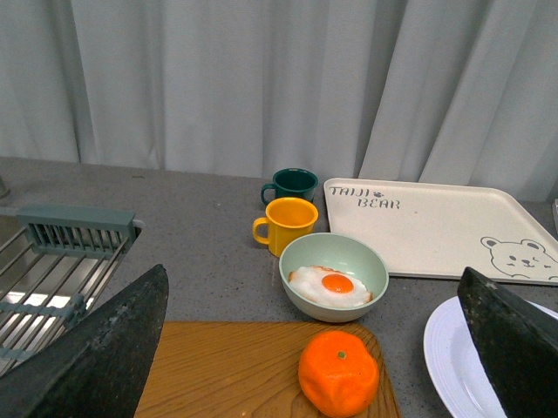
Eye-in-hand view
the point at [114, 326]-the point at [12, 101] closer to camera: the point at [114, 326]
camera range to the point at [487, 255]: 55.9 centimetres
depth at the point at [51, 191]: 66.3 centimetres
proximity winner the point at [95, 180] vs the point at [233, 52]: the point at [233, 52]
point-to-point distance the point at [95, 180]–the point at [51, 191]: 7.9 centimetres
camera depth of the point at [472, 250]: 56.7 centimetres
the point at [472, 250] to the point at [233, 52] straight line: 51.8 centimetres
